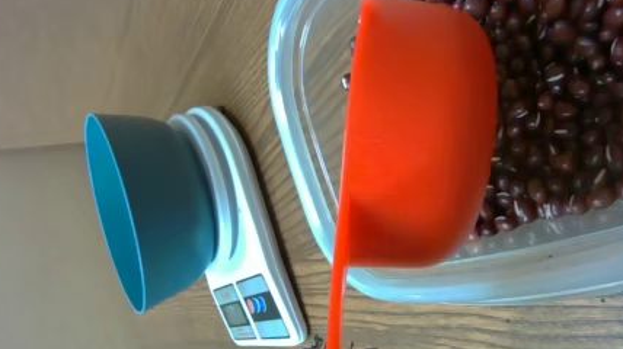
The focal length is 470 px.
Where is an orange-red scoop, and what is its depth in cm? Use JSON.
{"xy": [419, 130], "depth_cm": 9.3}
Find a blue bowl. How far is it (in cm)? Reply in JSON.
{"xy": [152, 189], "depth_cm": 32.4}
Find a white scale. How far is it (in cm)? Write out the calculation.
Location: (245, 272)
Opposite edges: (191, 109), (270, 345)
Span in the image = √((270 - 191)² + (345 - 109)²) = 249 px
Real span ≈ 21.1 cm
Distance from the camera = focal length × real span / span in the image = 470 × 21.1 / 249 = 39.8 cm
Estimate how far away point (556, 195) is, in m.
0.139
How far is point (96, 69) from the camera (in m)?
0.772
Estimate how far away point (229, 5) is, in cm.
37.0
